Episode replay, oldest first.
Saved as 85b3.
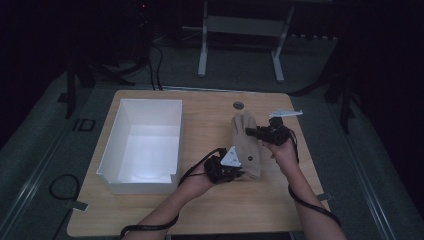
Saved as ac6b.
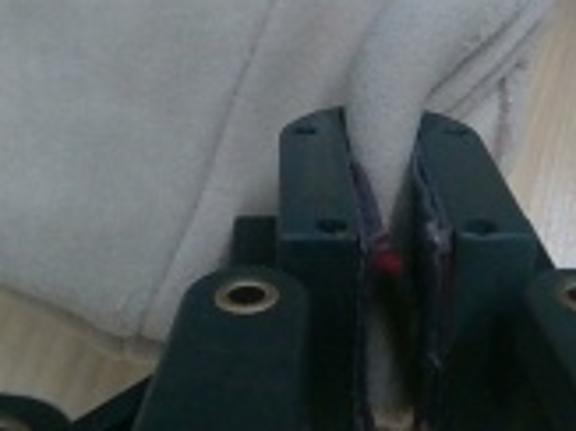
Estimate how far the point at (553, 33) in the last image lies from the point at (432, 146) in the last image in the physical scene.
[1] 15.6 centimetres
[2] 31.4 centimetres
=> 1
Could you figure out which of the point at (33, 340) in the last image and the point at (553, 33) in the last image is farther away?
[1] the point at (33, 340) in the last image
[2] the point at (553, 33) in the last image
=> 2
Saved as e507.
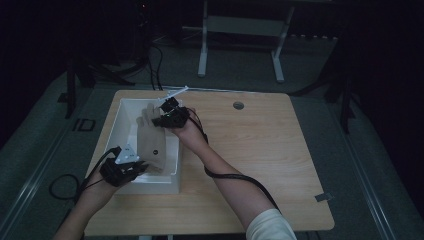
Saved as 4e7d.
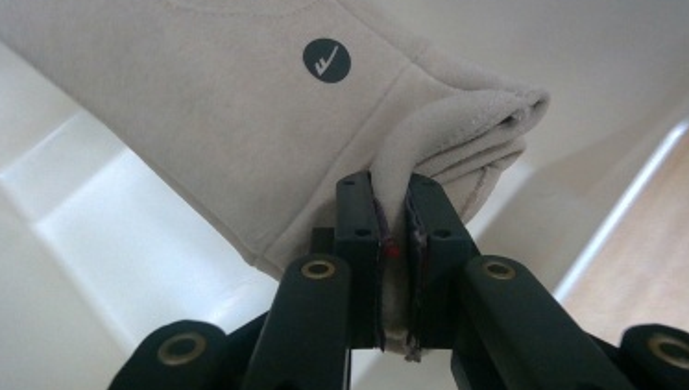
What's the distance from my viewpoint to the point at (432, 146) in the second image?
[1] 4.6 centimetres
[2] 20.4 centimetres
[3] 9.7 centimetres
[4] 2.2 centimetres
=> 3
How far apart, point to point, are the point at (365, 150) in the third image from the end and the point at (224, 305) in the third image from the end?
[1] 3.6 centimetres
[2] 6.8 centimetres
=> 1
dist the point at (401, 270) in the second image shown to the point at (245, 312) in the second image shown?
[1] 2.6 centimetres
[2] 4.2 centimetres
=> 1
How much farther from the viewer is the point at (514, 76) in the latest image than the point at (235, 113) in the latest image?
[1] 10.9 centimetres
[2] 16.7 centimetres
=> 1
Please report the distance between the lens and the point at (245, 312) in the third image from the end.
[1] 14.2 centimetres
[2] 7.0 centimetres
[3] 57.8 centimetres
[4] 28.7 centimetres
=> 2
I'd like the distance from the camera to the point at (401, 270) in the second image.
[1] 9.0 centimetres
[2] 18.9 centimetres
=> 1
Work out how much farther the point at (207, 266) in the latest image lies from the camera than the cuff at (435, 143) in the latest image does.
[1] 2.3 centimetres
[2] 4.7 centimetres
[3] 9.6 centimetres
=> 3
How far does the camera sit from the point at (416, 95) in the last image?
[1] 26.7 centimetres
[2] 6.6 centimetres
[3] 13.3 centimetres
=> 3
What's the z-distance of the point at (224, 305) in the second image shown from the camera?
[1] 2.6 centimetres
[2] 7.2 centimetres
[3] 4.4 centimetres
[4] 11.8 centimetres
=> 2
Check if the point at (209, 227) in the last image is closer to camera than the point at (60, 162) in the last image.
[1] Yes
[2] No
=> 1
